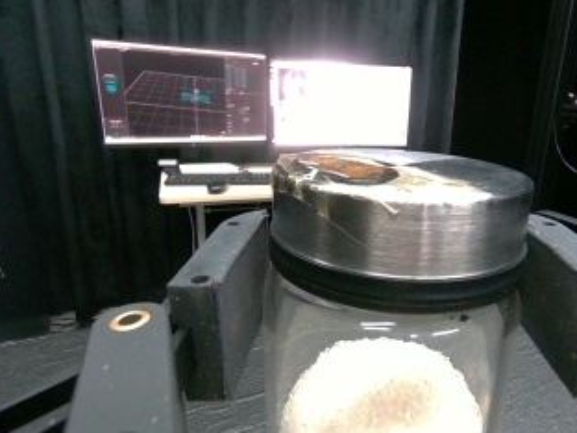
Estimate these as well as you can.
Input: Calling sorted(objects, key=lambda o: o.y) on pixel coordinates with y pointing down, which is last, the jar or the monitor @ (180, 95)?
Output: The jar
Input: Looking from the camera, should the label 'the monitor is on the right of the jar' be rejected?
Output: Yes
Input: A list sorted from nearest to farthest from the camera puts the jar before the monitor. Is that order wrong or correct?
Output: Correct
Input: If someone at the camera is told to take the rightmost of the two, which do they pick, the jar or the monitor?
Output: The jar
